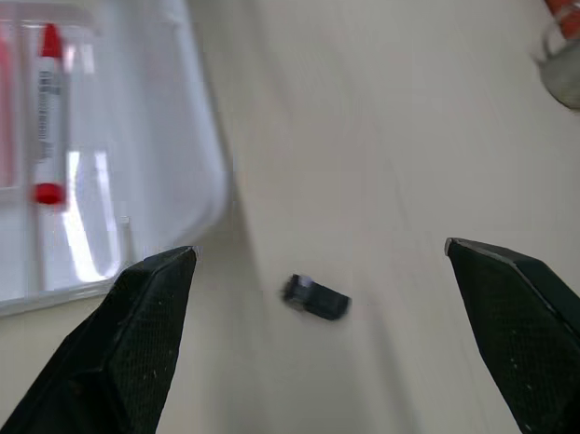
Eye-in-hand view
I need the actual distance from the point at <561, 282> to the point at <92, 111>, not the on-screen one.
Around 26.5 centimeters, point to point.
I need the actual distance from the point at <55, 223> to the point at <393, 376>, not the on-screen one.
Around 22.9 centimeters, point to point.
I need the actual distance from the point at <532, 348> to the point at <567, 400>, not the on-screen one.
Around 0.9 centimeters, point to point.
